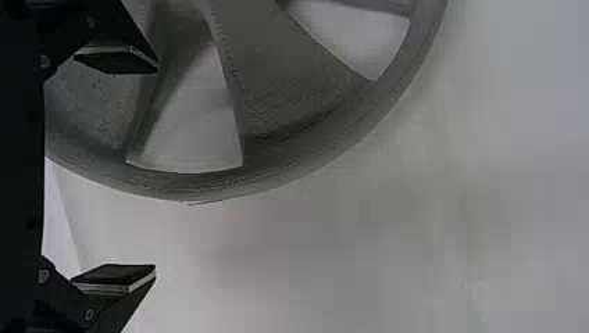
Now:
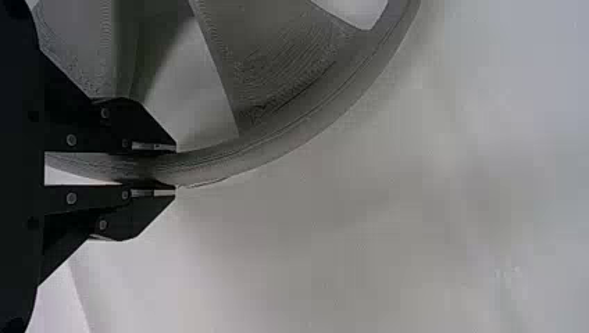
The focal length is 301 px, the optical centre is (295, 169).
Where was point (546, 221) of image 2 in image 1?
[515, 242]
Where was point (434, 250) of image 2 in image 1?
[412, 262]
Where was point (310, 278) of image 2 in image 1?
[298, 280]
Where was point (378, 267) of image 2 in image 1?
[360, 274]
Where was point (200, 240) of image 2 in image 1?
[201, 239]
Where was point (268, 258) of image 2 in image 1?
[261, 260]
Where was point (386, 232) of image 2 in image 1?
[370, 243]
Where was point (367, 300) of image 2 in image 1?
[348, 303]
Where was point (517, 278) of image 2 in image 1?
[485, 292]
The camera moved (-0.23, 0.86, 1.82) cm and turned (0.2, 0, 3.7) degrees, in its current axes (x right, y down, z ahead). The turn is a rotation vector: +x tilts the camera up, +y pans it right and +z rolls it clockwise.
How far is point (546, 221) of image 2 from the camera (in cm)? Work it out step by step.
Same point in image 1: (515, 242)
Lens distortion: small
With the camera's turn undone = (515, 242) rotated by (-0.2, 0, -3.7) degrees = (519, 229)
Disparity in x = 519 − 546 = -27 px
Pixels from centre = 519 − 295 = 224 px
Depth = (focal length × move right − pixels from centre × move ahead) / disparity = (301 × (-0.23) − 224 × 1.82) / (-27) = (-69.23 − 407.68) / (-27) = -476.91 / (-27) = 17.7 cm
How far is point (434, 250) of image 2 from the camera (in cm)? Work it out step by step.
Same point in image 1: (412, 262)
Lens distortion: small
With the camera's turn undone = (412, 262) rotated by (-0.2, 0, -3.7) degrees = (418, 255)
Disparity in x = 418 − 434 = -16 px
Pixels from centre = 418 − 295 = 123 px
Depth = (focal length × move right − pixels from centre × move ahead) / disparity = (301 × (-0.23) − 123 × 1.82) / (-16) = (-69.23 − 223.86) / (-16) = -293.09 / (-16) = 18.3 cm
